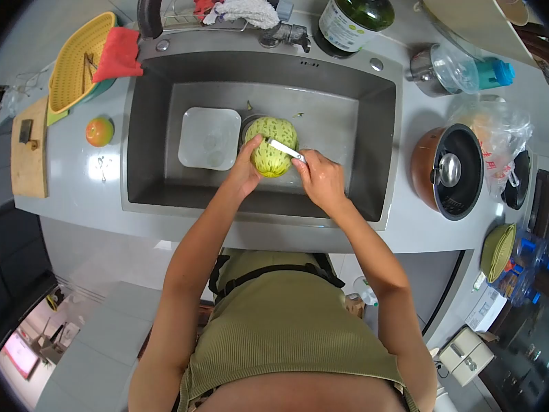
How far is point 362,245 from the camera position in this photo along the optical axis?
35.3cm

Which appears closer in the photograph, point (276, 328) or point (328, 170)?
point (276, 328)

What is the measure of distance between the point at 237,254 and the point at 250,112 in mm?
407

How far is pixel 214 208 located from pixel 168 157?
350 millimetres

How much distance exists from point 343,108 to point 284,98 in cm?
18.7

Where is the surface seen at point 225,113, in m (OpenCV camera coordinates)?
(-0.143, -0.267, 0.556)

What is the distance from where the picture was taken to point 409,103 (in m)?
0.400

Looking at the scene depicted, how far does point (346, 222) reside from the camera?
0.365 m

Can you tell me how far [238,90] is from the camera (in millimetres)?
563

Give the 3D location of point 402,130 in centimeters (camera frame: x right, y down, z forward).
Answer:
(30.9, -18.4, 42.0)

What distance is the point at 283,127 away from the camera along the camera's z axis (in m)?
0.391

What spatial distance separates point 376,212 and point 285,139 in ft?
0.954

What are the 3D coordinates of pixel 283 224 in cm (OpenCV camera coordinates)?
(1.8, 4.0, 44.3)

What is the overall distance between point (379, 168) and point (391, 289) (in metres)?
0.311

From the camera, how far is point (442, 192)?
440mm

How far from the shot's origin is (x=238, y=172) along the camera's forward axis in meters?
0.389

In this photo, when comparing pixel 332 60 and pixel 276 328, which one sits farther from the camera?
pixel 332 60

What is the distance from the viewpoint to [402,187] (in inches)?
17.65

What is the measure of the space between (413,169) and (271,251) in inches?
15.47

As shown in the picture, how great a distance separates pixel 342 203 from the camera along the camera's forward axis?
14.50 inches
